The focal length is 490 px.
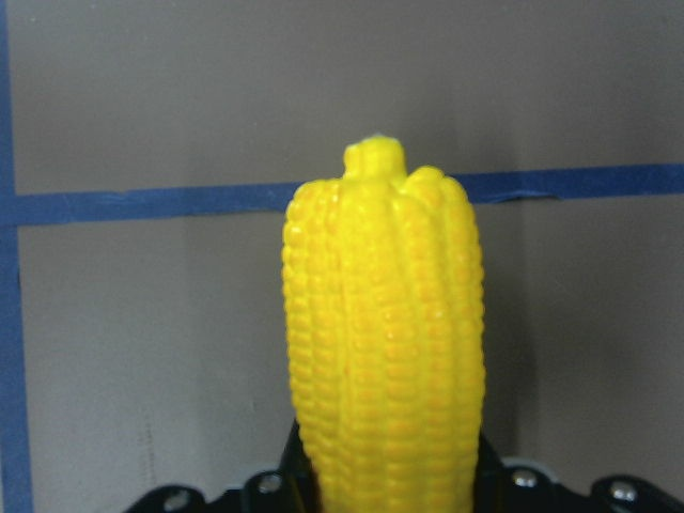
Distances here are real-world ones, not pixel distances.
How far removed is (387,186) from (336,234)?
1.7cm

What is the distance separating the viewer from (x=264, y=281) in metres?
0.160

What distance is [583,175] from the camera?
0.159 m

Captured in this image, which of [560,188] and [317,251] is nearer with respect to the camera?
[317,251]

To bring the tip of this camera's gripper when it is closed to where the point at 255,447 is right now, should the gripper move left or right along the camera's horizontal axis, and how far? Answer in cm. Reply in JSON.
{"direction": "left", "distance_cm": 4.1}

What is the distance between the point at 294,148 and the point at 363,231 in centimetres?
5.8

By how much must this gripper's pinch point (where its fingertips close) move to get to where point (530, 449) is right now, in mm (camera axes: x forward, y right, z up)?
(1, 49, -4)

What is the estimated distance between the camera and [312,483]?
4.45 inches

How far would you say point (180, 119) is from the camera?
159mm

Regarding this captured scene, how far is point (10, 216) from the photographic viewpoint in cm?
15.9

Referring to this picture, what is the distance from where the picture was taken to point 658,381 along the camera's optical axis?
0.526 ft

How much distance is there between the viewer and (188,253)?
159 mm

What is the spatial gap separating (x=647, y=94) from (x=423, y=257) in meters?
0.105

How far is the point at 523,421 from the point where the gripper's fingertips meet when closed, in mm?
46

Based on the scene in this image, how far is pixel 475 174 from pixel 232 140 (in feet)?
0.258

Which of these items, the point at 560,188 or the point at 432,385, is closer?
the point at 432,385

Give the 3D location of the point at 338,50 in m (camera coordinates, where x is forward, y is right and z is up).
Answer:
(0.158, -0.003, 0.065)

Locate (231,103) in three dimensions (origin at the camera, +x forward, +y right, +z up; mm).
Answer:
(159, -38, 48)

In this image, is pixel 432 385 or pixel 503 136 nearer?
pixel 432 385

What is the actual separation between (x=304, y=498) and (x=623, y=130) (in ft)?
0.474

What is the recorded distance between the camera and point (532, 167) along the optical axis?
159 millimetres

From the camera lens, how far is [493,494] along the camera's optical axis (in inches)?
4.16

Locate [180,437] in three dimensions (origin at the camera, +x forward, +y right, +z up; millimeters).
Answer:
(161, -55, -60)
